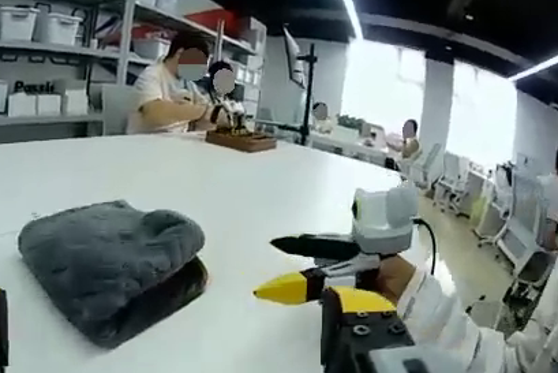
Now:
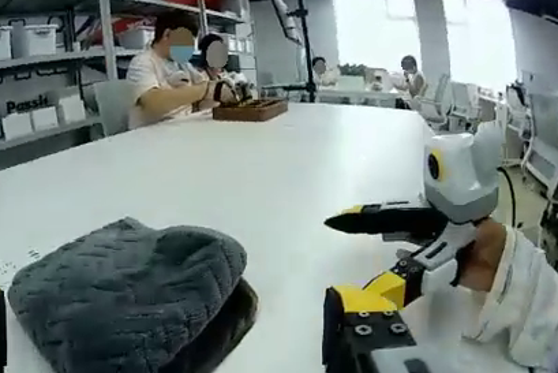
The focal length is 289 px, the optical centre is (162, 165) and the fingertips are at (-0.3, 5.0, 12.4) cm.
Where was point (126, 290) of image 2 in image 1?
[117, 242]
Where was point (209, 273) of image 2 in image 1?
[176, 242]
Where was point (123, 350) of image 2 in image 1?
[112, 275]
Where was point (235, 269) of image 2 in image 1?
[195, 245]
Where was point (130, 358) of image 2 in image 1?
[116, 281]
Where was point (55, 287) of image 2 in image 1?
[64, 233]
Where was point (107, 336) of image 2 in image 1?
[101, 266]
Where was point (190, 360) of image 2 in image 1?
[151, 302]
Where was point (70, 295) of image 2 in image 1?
[75, 239]
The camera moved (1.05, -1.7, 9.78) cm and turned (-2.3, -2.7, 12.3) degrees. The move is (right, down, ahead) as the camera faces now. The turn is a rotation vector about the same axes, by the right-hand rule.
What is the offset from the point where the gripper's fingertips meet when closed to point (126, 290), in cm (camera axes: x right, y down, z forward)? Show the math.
Same point in image 1: (117, 242)
Lens distortion: too large to triangulate
Estimated depth ≈ 19.8 cm
Right of the camera ≈ -2.6 cm
Down from the camera ≈ 9.2 cm
Offset = (right, down, depth) - fingertips = (-2.6, 9.2, 19.8) - (-0.3, 5.0, 12.4) = (-2.3, 4.2, 7.4) cm
Between the fingers? no
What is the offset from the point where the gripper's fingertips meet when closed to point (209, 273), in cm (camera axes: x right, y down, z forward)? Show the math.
Same point in image 1: (176, 242)
Lens distortion: too large to triangulate
Estimated depth ≈ 19.6 cm
Right of the camera ≈ 3.4 cm
Down from the camera ≈ 7.8 cm
Offset = (right, down, depth) - fingertips = (3.4, 7.8, 19.6) - (-0.3, 5.0, 12.4) = (3.7, 2.8, 7.2) cm
Between the fingers? no
